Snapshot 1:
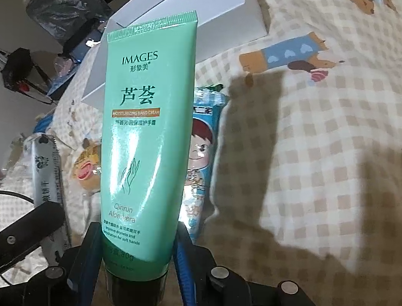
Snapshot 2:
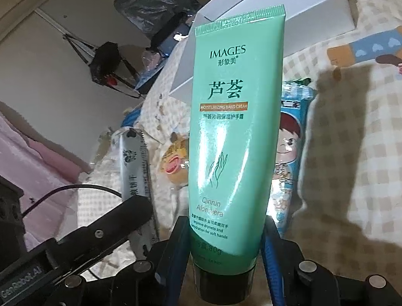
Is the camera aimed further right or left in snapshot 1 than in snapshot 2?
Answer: Right
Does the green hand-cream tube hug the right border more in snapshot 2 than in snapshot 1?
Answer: Yes
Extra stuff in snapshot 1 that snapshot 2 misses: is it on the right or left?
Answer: Right
